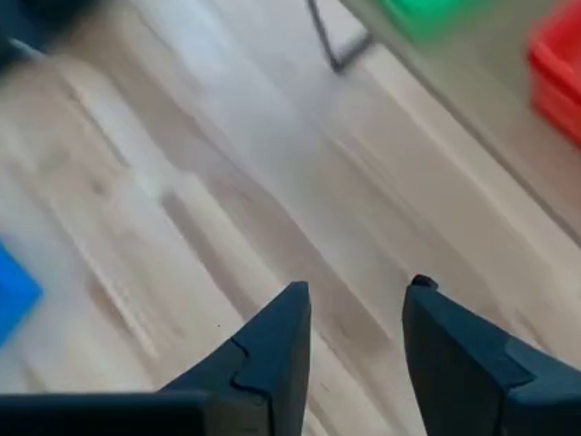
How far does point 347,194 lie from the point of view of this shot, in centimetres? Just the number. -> 38.4
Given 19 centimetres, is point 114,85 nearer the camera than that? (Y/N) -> N.
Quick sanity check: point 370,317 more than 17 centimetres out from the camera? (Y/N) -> Y.
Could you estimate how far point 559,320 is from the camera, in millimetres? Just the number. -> 334
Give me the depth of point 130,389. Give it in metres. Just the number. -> 0.403
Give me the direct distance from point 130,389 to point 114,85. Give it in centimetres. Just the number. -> 28.8
